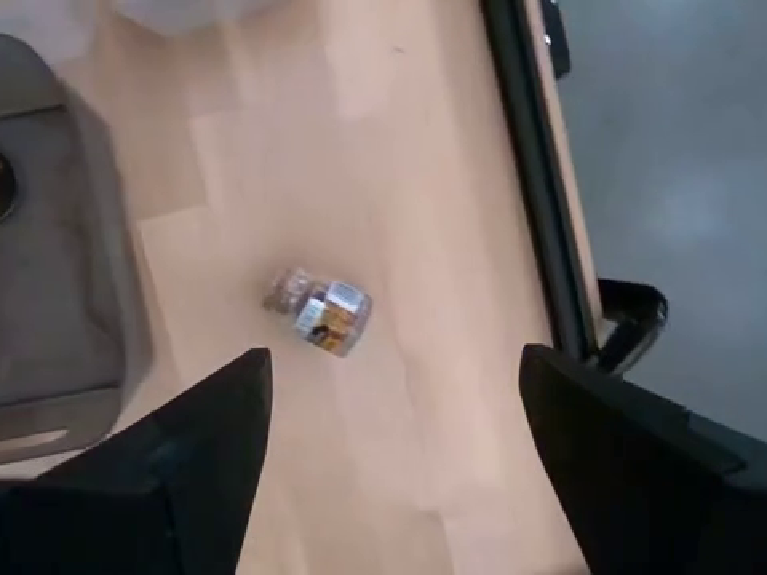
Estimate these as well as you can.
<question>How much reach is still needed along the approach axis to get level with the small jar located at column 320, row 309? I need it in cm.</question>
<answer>17.6</answer>
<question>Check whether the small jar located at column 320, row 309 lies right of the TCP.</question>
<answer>No</answer>
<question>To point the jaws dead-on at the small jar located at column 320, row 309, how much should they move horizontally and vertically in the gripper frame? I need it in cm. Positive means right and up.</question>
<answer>(-2.1, -5.9)</answer>
